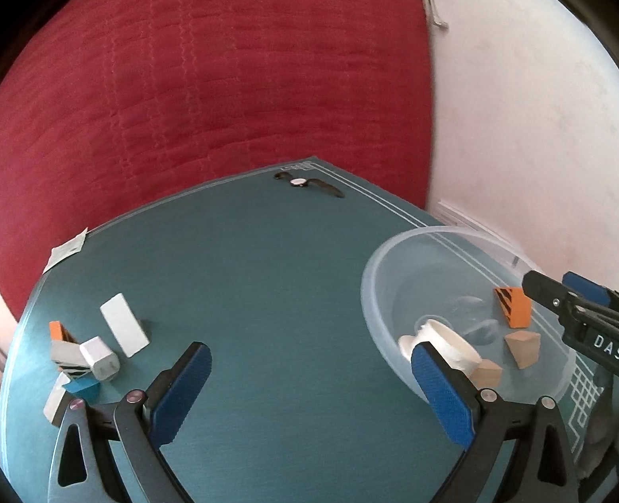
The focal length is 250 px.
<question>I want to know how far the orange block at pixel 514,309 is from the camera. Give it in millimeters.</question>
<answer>174 millimeters</answer>
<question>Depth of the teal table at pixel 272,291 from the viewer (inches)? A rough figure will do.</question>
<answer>9 inches</answer>
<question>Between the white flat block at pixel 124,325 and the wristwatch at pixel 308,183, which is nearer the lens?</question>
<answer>the white flat block</answer>
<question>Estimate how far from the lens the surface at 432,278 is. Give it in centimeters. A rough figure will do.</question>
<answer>24 centimeters</answer>
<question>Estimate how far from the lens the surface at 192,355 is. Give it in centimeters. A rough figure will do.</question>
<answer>9 centimeters</answer>
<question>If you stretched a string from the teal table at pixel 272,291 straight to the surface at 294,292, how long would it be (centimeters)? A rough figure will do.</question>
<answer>2 centimeters</answer>
